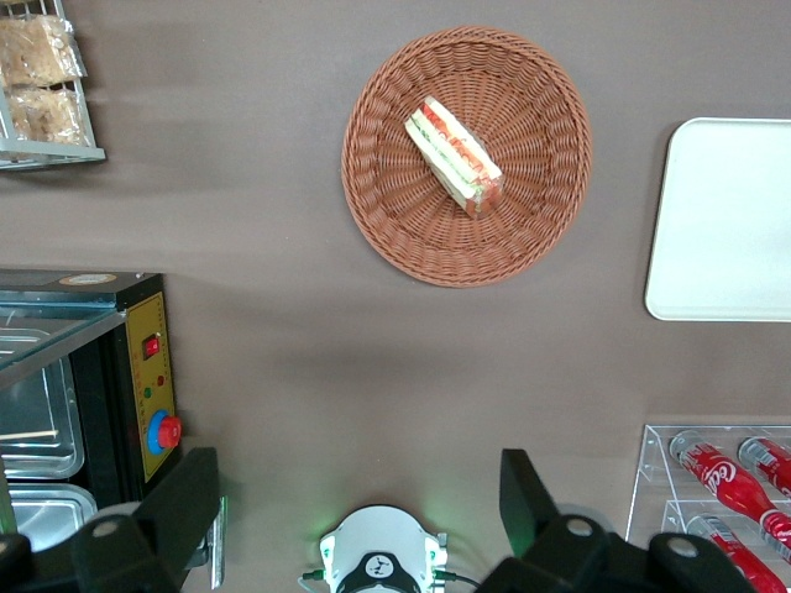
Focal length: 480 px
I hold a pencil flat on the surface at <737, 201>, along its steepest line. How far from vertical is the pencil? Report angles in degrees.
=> roughly 90 degrees
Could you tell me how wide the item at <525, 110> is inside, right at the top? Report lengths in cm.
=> roughly 27.4 cm
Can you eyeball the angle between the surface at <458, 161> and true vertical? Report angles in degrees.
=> roughly 47 degrees
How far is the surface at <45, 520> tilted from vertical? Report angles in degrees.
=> roughly 88 degrees
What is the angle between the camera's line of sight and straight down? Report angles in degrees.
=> roughly 15 degrees
